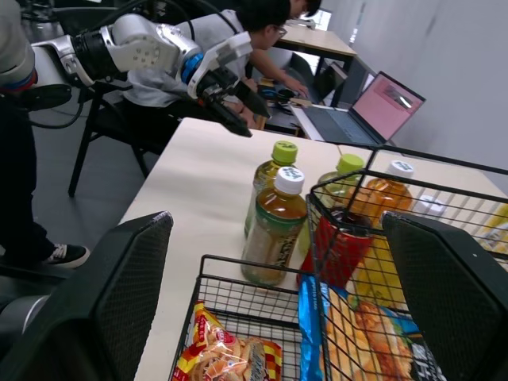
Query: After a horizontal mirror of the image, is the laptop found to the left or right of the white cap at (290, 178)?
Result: Left
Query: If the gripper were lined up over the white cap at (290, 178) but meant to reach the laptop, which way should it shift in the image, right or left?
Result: Right
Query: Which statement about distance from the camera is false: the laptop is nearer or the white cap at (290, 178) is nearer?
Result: The laptop is nearer
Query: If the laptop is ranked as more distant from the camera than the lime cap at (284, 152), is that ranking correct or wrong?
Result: Correct
